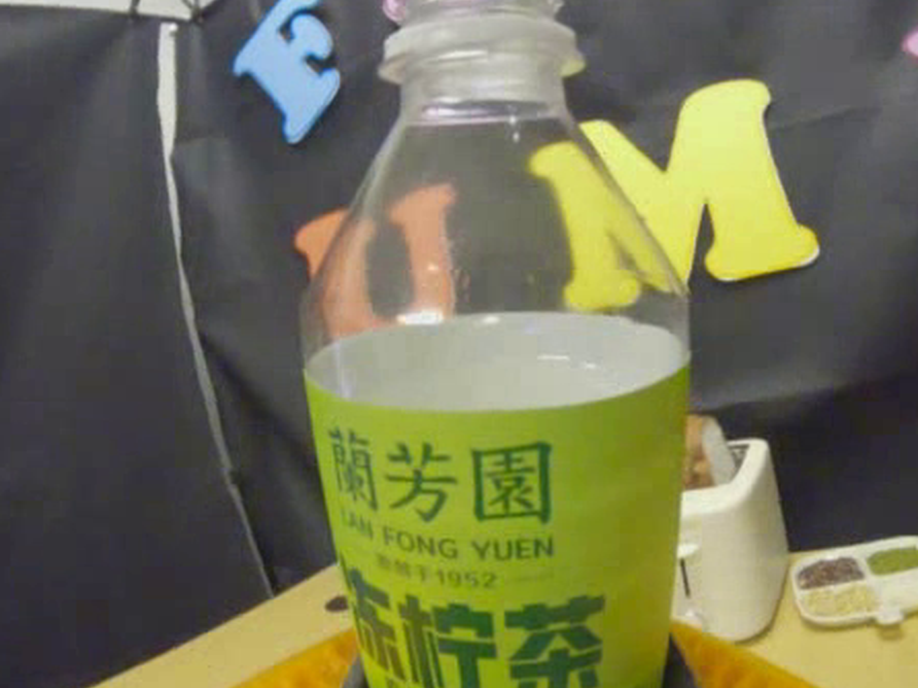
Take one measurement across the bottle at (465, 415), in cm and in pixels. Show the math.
Real size ~ 5.5 cm
Opposite edges: (311, 415), (684, 415)
Size in pixels = 684 - 311 = 373 px
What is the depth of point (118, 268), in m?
1.077
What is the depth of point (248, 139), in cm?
112.2
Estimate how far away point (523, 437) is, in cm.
8.5
